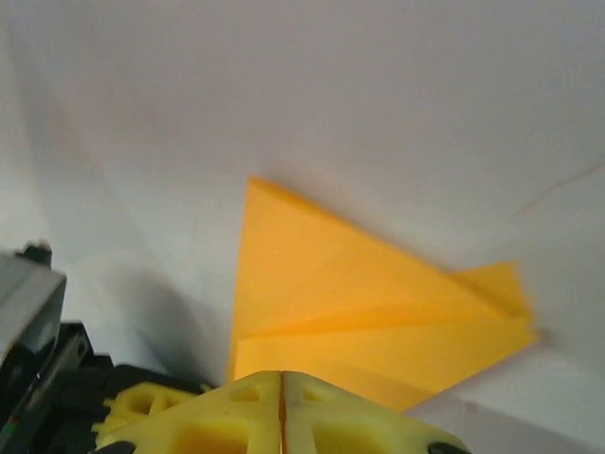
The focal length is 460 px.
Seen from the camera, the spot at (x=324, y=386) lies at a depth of 0.083 m.
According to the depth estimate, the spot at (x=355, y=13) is 0.113 m from the camera.
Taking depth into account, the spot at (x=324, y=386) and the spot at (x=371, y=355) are 0.051 m apart.
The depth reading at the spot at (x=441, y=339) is 0.116 m.
